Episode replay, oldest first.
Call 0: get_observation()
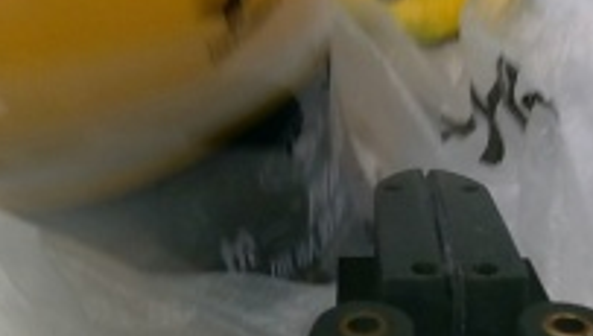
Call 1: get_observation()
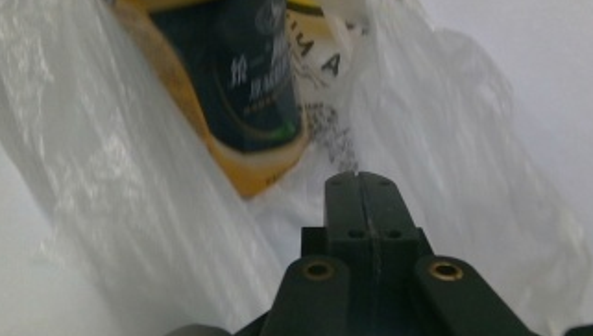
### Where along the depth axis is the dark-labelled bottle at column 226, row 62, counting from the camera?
12.1 centimeters

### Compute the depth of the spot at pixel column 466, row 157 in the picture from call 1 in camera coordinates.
18.5 centimeters

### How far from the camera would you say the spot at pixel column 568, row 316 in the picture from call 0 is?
6.9 centimeters

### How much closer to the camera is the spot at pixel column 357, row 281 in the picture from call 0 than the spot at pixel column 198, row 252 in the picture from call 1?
8.7 centimeters

